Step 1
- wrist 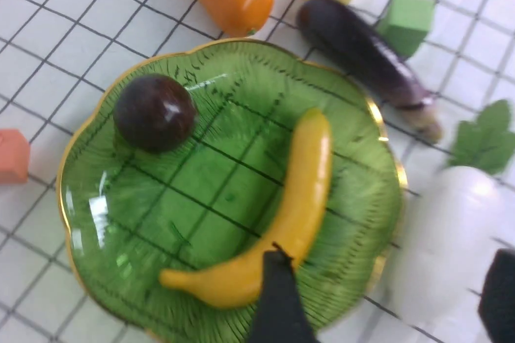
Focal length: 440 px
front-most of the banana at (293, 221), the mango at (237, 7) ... banana
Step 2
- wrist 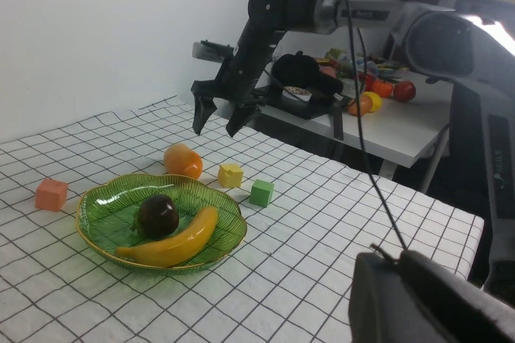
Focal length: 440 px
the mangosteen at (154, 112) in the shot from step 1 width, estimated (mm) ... 56
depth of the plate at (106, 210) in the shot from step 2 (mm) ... 708
